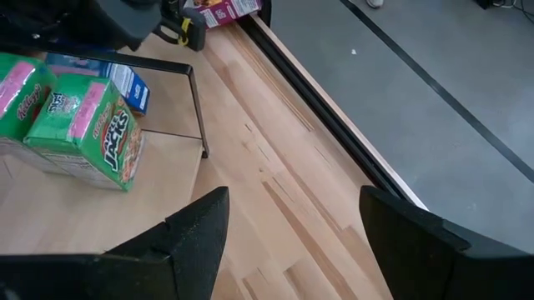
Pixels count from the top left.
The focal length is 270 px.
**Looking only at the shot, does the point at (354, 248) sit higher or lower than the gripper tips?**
lower

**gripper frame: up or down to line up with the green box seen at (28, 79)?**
up

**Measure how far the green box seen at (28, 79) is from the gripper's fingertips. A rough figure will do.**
around 265 mm

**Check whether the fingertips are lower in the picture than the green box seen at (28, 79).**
yes

